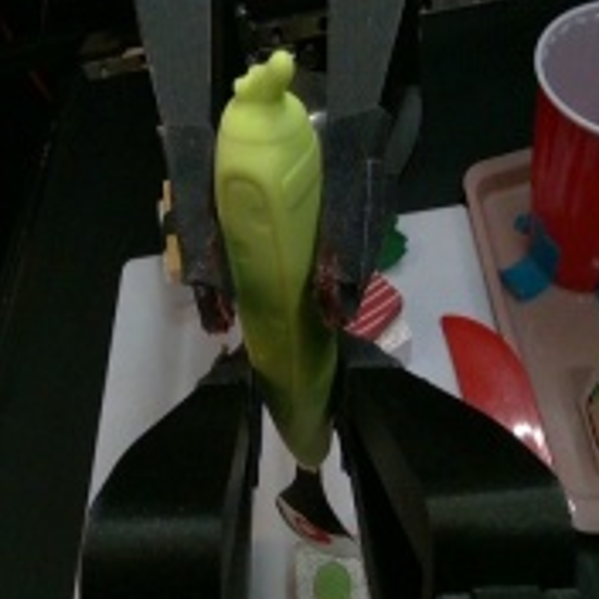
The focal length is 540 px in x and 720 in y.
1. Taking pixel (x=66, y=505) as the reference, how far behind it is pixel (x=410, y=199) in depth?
2.8 inches.
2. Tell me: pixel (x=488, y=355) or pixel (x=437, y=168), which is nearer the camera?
Pixel (x=488, y=355).
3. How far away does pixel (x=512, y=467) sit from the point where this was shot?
3.1 inches.
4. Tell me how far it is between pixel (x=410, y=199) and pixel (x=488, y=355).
4.5 inches.
